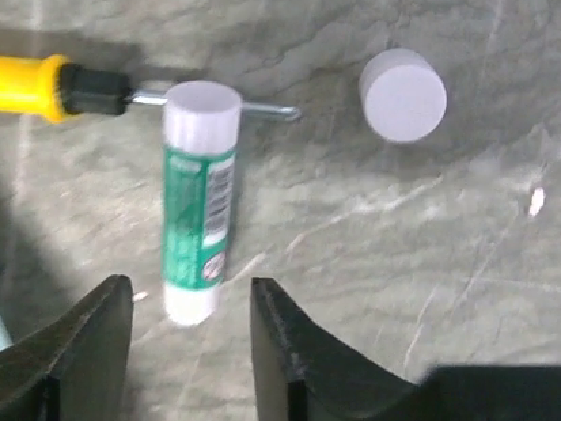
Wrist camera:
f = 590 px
What's the length of the vector from the spot at pixel (x=112, y=389) to the spot at pixel (x=15, y=7)? Use cm.
=> approximately 11.4 centimetres
In terms of distance to the camera, which is greater: the spot at pixel (x=322, y=136) or the spot at pixel (x=112, y=389)?
=> the spot at pixel (x=322, y=136)
Nearer to camera: the spot at pixel (x=37, y=368), or the spot at pixel (x=462, y=188)?
=> the spot at pixel (x=37, y=368)
Give me the depth of the spot at pixel (x=330, y=265). Use cm.
=> approximately 19.5 centimetres
distance camera the spot at pixel (x=15, y=7)
Use cm.
=> approximately 16.3 centimetres
